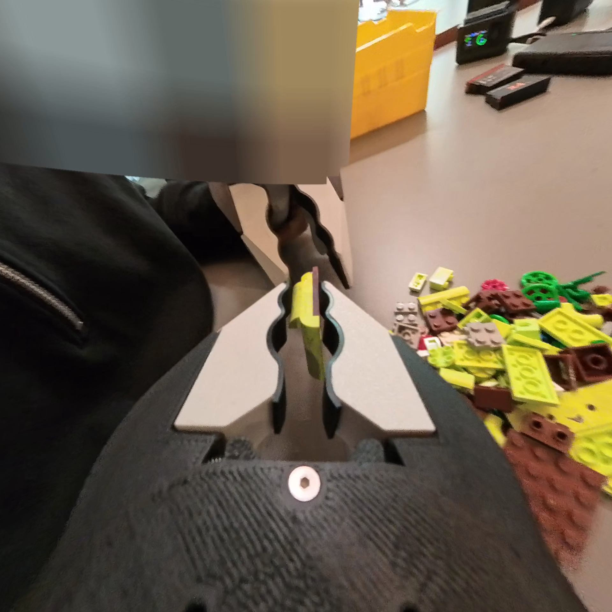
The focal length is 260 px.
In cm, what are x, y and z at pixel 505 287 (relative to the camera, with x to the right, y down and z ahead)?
(13.6, -1.2, 17.5)

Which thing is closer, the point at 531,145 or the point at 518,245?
the point at 518,245

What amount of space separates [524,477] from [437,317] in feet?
0.30

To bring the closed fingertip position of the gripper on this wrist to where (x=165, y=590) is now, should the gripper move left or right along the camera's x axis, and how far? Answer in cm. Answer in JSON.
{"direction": "left", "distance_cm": 2.1}

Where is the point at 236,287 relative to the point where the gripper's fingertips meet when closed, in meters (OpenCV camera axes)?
(-0.077, -0.007, 0.132)

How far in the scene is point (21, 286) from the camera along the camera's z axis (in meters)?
0.14

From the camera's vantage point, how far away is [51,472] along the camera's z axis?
13.1 centimetres

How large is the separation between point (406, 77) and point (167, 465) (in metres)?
0.49

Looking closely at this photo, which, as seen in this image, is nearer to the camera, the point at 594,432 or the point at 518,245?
the point at 594,432

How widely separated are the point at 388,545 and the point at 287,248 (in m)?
0.28

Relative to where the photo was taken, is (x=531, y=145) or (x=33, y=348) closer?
(x=33, y=348)

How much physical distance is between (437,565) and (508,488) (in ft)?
0.08

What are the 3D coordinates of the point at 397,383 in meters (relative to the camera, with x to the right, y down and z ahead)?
(0.027, 0.023, 0.075)

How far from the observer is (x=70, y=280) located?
0.558 feet

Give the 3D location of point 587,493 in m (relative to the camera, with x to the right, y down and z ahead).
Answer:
(0.112, 0.075, 0.102)

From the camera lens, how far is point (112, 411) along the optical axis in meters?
0.17

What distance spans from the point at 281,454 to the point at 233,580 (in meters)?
0.14

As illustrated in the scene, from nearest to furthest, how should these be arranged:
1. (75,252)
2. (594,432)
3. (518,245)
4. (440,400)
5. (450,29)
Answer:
1. (440,400)
2. (594,432)
3. (75,252)
4. (518,245)
5. (450,29)

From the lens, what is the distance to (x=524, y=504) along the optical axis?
51mm

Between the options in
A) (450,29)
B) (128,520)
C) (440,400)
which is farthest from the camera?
(450,29)

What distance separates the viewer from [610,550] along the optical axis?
0.10m

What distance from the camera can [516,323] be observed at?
0.490 feet

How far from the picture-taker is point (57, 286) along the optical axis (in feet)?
0.53

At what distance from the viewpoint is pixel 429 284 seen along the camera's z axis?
0.20 metres

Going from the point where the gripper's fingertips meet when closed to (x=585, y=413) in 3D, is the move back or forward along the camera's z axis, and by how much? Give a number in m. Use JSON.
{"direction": "back", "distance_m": 0.038}

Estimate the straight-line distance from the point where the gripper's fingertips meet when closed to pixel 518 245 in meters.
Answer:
0.17

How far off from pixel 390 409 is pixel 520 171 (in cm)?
29.8
